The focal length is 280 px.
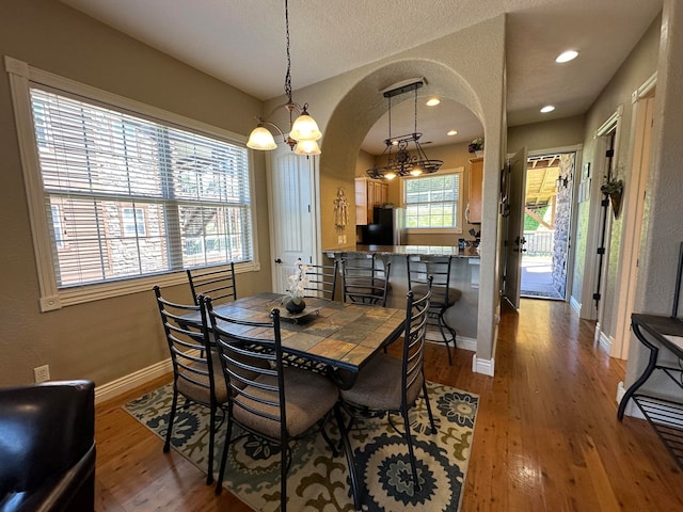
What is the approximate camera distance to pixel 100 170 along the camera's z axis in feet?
7.18

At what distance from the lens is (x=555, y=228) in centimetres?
667

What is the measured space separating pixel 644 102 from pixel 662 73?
1087 mm

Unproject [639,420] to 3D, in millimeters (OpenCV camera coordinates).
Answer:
(1989, 1100, 1888)

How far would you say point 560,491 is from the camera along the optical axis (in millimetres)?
1407

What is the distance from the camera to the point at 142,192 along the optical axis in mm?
2441

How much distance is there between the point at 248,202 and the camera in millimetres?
3389

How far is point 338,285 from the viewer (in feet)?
11.8

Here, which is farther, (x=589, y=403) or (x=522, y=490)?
(x=589, y=403)

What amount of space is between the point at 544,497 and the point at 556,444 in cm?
46

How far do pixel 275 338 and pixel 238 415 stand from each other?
23.5 inches

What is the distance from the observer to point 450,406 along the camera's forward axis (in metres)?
2.07

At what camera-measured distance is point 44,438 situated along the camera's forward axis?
884 mm

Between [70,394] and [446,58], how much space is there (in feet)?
10.3

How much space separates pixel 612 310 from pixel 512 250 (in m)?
1.43

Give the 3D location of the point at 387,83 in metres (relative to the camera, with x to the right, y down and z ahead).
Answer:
(0.49, -1.81, 2.97)

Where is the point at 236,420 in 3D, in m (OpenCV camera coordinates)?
(-0.53, 0.83, 1.42)

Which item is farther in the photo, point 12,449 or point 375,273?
point 375,273

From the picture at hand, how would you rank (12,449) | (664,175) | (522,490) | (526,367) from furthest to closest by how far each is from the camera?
1. (526,367)
2. (664,175)
3. (522,490)
4. (12,449)

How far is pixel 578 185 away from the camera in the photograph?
431cm

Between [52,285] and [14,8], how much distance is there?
177 centimetres

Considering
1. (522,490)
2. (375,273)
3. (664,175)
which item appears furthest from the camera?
(375,273)

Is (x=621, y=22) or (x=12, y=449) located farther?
(x=621, y=22)
